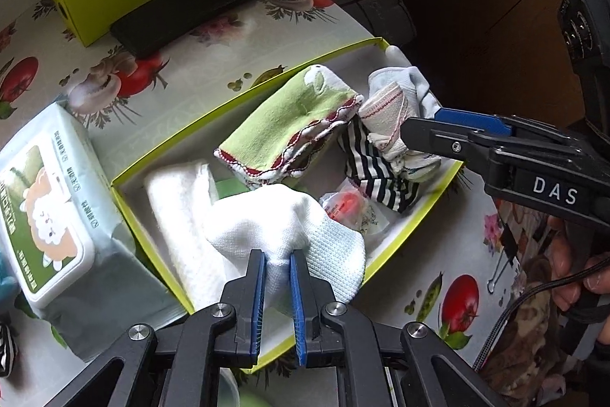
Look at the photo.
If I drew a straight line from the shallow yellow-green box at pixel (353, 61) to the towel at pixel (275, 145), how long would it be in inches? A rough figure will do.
Estimated: 5 inches.
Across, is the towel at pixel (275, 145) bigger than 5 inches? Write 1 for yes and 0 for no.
0
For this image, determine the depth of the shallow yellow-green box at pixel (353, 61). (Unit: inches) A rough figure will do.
Around 9 inches.
